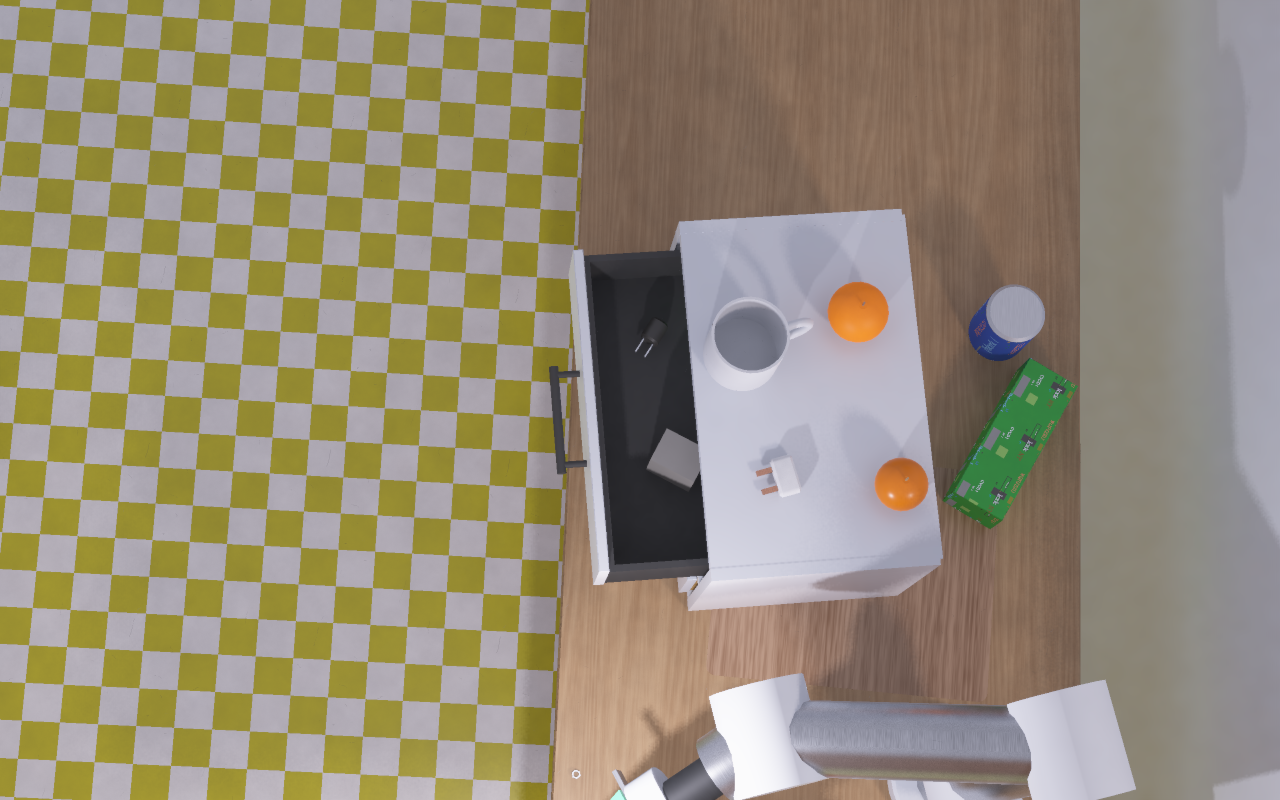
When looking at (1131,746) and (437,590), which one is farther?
(437,590)

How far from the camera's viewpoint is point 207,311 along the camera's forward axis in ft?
11.733

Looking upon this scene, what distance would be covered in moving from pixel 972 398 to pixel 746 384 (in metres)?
0.448

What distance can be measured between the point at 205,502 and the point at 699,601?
102.7 centimetres

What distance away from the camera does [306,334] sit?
358.1 centimetres

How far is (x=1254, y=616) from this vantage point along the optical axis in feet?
8.919

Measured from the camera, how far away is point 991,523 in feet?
9.520

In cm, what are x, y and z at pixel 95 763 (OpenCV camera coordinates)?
(-79.9, 53.4, 341.8)

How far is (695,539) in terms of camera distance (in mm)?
2753

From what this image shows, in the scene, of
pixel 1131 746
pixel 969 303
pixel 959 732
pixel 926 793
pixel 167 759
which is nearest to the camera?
pixel 959 732

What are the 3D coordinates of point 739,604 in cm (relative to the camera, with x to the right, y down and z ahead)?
(12.2, 25.1, 285.6)

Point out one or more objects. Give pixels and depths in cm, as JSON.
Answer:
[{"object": "block", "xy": [676, 460], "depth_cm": 270.5}, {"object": "mug", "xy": [749, 342], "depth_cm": 267.8}]

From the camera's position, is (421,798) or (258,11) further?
(258,11)

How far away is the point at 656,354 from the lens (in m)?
2.797

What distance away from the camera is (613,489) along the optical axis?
2.758m

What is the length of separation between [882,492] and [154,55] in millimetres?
1605

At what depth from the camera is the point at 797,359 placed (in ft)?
8.802

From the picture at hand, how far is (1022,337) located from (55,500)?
1.504 metres
